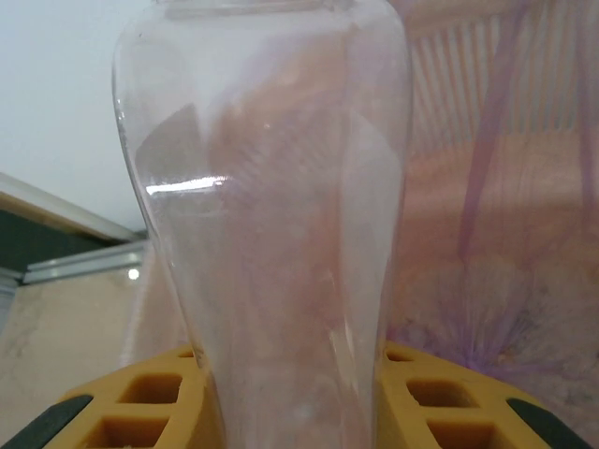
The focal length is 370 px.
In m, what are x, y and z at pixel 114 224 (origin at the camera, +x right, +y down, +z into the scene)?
(-0.367, 0.006, 0.737)

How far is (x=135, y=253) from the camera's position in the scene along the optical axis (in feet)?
2.102

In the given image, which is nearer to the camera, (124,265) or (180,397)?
(180,397)

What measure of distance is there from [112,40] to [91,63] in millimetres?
44

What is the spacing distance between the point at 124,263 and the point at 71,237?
20.7cm

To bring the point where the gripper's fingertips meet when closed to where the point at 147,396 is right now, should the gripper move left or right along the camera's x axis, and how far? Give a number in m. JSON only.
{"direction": "left", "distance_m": 0.029}

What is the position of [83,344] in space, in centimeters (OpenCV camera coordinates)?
(-35.6, 20.4, 60.9)

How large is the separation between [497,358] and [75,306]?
2.197 feet

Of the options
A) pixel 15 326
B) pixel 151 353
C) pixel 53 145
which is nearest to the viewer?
pixel 151 353

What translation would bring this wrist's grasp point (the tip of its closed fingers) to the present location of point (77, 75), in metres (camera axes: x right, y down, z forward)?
(-0.227, -0.185, 0.283)

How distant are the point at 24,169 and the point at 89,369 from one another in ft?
1.071

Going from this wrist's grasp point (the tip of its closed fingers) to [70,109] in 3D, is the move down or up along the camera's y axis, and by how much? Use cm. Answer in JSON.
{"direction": "up", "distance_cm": 16.5}

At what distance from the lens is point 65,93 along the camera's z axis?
400mm

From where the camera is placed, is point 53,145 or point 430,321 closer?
point 430,321

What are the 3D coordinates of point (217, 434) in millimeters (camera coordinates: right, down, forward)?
(-13, 36, 61)

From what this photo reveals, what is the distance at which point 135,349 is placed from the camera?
14.2 cm

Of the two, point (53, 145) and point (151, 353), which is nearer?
point (151, 353)

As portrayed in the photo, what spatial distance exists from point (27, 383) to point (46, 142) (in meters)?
0.436

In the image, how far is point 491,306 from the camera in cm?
33.2

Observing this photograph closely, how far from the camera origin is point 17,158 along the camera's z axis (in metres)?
0.527

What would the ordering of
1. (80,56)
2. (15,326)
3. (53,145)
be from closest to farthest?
1. (80,56)
2. (53,145)
3. (15,326)

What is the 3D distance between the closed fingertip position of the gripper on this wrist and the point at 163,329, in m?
0.082

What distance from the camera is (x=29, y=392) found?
625 mm

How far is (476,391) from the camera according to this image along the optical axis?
6.3 cm

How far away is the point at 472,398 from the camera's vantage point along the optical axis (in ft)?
0.204

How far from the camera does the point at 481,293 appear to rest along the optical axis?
341mm

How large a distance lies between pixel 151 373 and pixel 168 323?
89 mm
